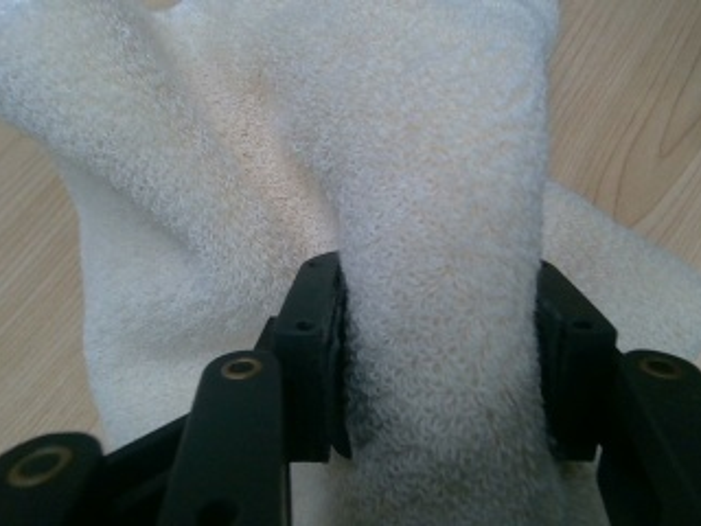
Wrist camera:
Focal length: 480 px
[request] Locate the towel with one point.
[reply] (426, 220)
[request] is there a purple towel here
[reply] nope
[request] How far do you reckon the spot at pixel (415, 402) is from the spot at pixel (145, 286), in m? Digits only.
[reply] 0.108
